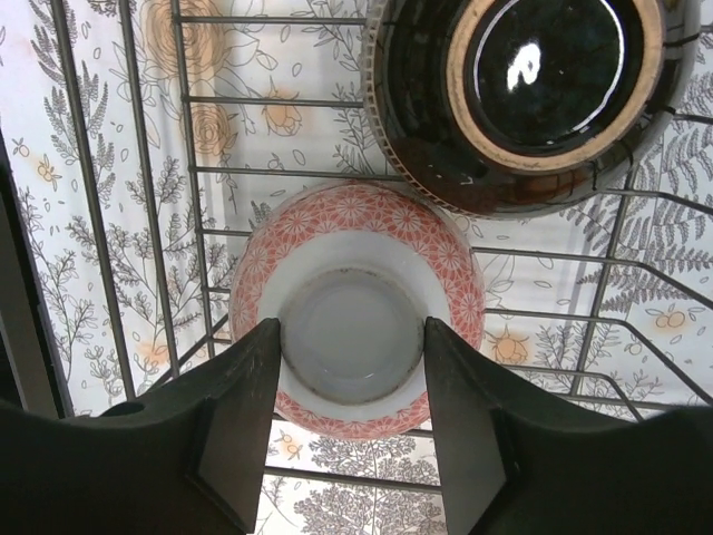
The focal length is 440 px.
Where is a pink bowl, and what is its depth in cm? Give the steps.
Pixel: (357, 234)
Endpoints: (279, 413), (424, 206)
Size in pixels = √((424 − 279)² + (413 − 206)²) = 253 px
Real size ≈ 9.0 cm
Depth = focal length × real size ÷ size in pixels = 440 × 9.0 ÷ 253 = 15.7 cm
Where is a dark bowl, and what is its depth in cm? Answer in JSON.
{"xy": [524, 90], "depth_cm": 11.6}
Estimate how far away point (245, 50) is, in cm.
19.9
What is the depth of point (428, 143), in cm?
13.6
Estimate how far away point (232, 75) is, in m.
0.204
